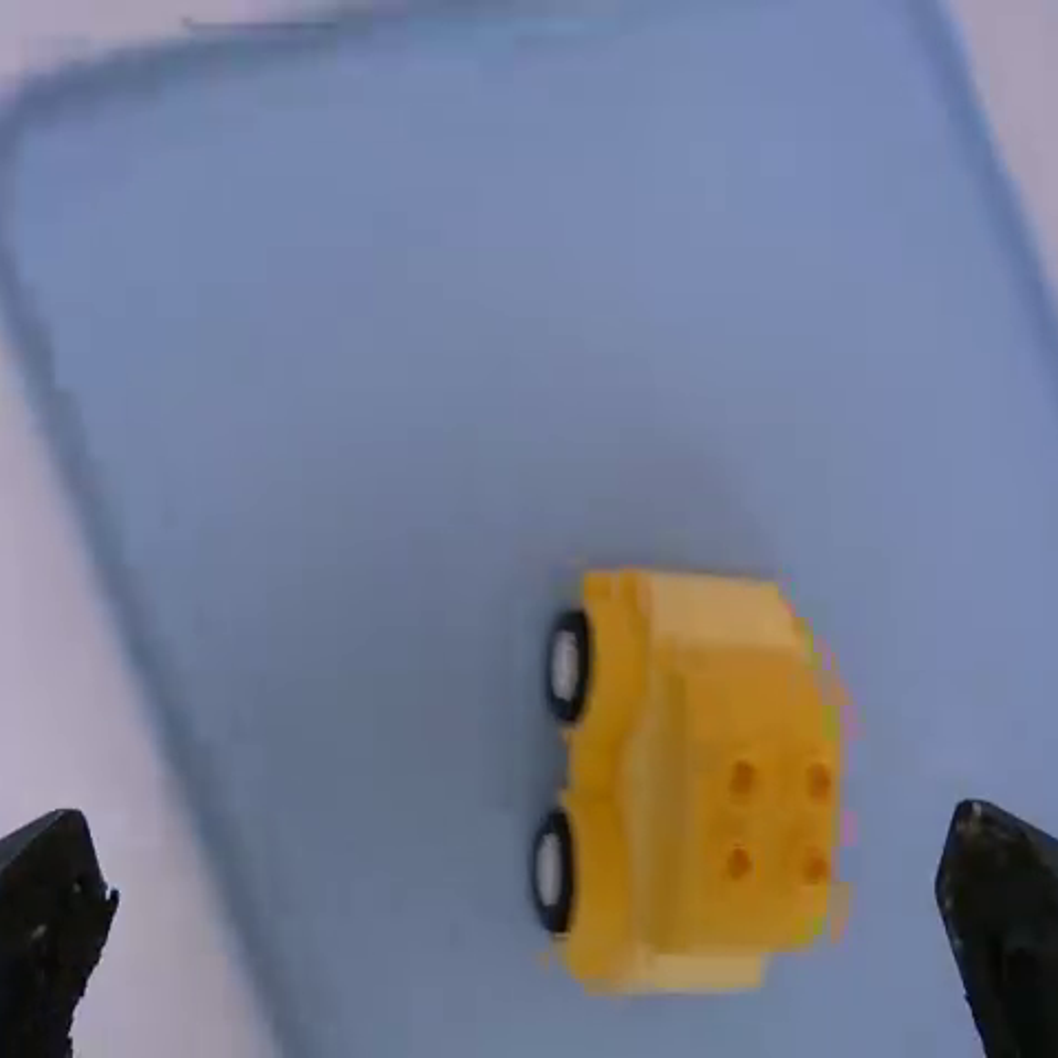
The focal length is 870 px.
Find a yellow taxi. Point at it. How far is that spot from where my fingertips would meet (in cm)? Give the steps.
Where the fingertips would meet: at (522, 856), depth: about 9.5 cm
Yellow taxi: at (691, 803), depth: about 17.0 cm
Ahead = object depth - fingertip depth = 17.0 - 9.5 = 7.5 cm
Right of the fingertips: about 3.4 cm
Down from the fingertips: about 1.7 cm
Total distance = sqrt(ahead^2 + right^2 + down^2) = sqrt(7.5^2 + 3.4^2 + 1.7^2) = 8.4 cm
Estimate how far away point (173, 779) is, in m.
0.199
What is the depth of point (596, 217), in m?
0.231
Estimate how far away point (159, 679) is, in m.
0.200
